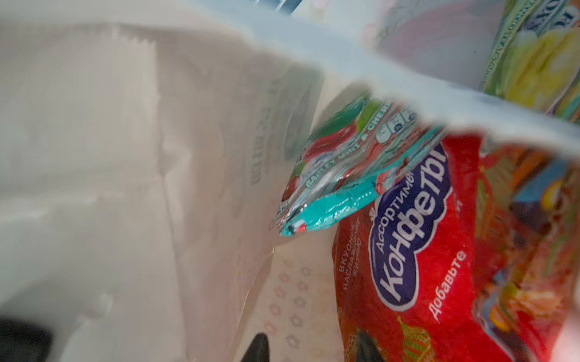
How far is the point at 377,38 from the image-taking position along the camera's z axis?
31.6cm

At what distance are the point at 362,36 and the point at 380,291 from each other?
293 millimetres

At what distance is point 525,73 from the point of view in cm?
16.1

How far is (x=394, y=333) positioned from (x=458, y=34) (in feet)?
0.794

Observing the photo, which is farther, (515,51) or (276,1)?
(276,1)

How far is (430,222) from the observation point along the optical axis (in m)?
0.141

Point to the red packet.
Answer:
[434, 257]

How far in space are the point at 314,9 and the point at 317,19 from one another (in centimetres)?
2.1

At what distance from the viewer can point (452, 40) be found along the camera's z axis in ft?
0.785

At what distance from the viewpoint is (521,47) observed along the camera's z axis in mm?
166

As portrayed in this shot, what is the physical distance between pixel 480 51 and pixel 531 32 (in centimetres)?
5.9

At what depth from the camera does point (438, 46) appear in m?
0.251

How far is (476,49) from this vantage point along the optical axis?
0.727ft

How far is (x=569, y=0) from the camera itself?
0.148 m

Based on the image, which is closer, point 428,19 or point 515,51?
point 515,51

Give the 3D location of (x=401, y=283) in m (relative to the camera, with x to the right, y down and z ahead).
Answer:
(0.066, 0.057, 0.151)

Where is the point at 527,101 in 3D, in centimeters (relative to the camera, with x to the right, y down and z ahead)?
(14.8, -4.6, 15.8)
